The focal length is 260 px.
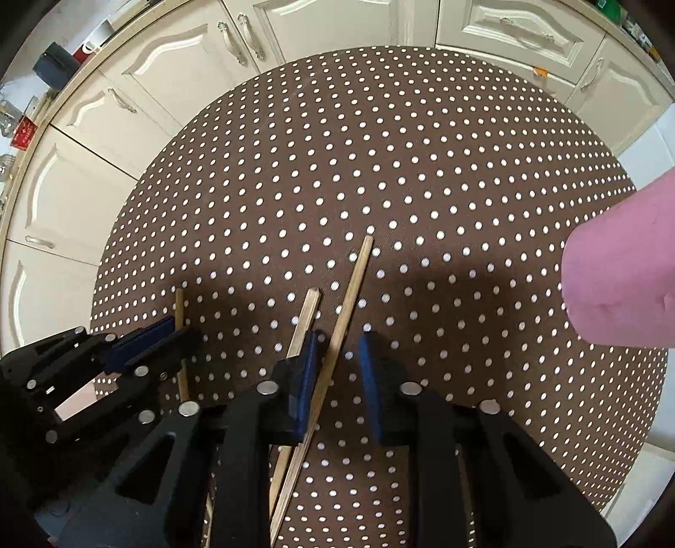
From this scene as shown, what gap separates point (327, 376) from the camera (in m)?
0.12

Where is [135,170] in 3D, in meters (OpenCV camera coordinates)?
(-0.872, -0.451, 0.810)

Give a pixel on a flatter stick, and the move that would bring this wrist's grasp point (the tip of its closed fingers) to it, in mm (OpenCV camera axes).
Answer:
[306,312], offset (-16, -18, -4)

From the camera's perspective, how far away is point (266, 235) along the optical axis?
0.14 metres

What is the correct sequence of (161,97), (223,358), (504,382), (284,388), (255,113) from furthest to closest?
1. (161,97)
2. (255,113)
3. (223,358)
4. (504,382)
5. (284,388)

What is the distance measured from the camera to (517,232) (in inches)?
4.63

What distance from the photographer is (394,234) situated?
5.04 inches

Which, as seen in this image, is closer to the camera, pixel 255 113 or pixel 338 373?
pixel 338 373

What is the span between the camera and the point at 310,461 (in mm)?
113

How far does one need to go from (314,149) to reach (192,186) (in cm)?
8.9

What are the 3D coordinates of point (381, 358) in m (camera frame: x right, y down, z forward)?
(0.018, 0.033, 0.098)

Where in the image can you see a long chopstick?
[359,274]

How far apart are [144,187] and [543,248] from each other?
0.954ft

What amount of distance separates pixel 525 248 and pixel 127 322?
269 millimetres

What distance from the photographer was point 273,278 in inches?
5.26

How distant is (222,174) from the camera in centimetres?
15.2

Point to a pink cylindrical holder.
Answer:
[620,274]

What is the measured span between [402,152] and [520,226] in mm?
80

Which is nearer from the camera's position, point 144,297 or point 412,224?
point 412,224

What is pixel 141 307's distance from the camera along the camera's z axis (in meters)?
0.15
